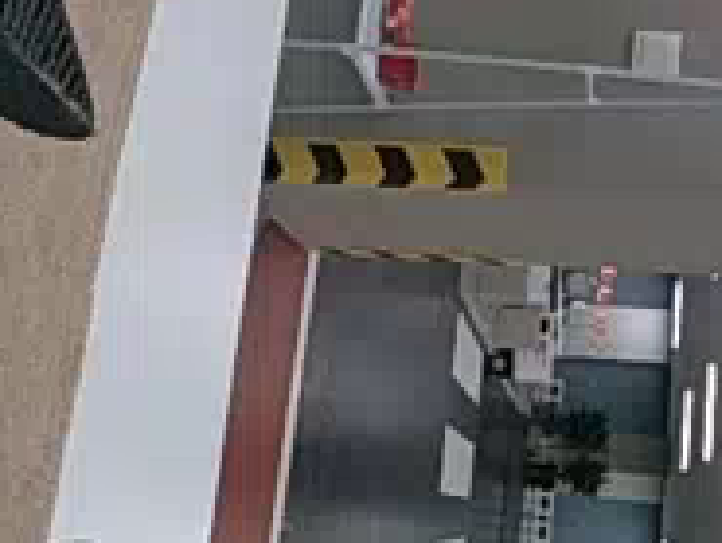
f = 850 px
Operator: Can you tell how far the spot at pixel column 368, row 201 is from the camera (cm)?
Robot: 255.6 cm or so.
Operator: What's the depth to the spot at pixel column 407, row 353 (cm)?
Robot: 496.2 cm from the camera.
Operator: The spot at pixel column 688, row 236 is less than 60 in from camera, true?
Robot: No.
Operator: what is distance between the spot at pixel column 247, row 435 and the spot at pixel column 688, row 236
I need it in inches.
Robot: Best guess: 59.1 in.
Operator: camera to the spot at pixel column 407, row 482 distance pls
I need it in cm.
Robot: Depth: 518.2 cm.
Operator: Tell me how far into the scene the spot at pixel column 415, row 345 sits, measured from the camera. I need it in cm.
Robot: It's about 519.9 cm away.
